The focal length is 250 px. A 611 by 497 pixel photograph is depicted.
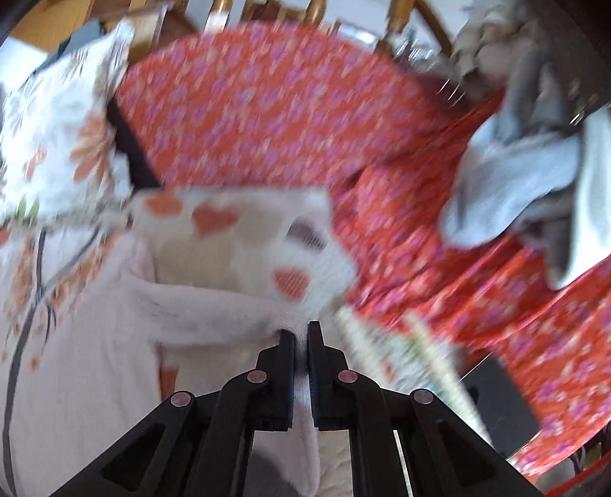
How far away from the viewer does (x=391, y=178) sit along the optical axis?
19.91 inches

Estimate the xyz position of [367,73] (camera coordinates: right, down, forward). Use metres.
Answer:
(0.136, -0.379, 0.420)

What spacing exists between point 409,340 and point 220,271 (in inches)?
11.42

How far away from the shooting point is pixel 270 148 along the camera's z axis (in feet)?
1.667

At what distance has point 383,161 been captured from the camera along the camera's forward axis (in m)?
0.547

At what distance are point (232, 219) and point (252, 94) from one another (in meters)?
0.261

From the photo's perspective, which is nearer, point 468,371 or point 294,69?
point 468,371

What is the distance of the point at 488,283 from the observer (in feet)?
0.961

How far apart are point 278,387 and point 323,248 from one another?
0.365m

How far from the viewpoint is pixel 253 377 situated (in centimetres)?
7.3

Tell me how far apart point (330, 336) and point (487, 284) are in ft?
0.825

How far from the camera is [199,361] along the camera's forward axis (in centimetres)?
22.9

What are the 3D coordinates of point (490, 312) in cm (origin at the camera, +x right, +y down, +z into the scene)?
(27.4, 8.9, 27.8)

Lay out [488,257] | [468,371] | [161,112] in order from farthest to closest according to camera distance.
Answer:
[161,112] → [488,257] → [468,371]

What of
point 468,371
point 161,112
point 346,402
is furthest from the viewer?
point 161,112

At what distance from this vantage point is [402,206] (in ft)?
1.549

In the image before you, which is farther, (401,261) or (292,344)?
(401,261)

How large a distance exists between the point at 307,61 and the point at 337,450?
0.618 meters

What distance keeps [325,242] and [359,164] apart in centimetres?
25.4

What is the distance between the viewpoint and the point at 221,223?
1.340 feet

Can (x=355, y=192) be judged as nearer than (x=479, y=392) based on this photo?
No

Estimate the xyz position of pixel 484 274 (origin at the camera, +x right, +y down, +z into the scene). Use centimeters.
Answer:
(27.6, 3.6, 30.3)

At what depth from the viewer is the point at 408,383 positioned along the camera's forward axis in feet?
0.860
